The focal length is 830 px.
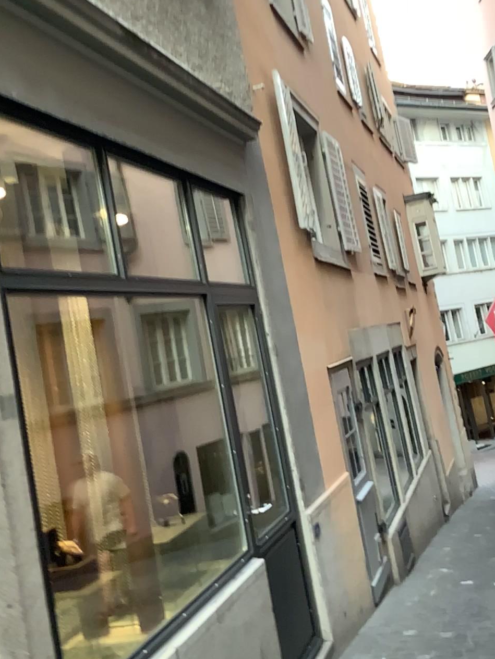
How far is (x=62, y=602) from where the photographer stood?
117 inches

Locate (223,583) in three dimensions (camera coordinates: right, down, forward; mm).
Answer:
(-115, 1236, 4201)

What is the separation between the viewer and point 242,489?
481 cm

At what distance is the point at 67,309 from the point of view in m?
4.37

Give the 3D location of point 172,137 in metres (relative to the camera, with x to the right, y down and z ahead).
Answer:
(-0.42, -1.07, 4.60)

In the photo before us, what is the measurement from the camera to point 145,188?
15.0 feet

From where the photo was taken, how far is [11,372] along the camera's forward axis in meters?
2.84

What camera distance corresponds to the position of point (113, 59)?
13.1 ft

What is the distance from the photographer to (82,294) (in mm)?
3351

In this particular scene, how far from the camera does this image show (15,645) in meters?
2.63

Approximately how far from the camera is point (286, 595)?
490 cm
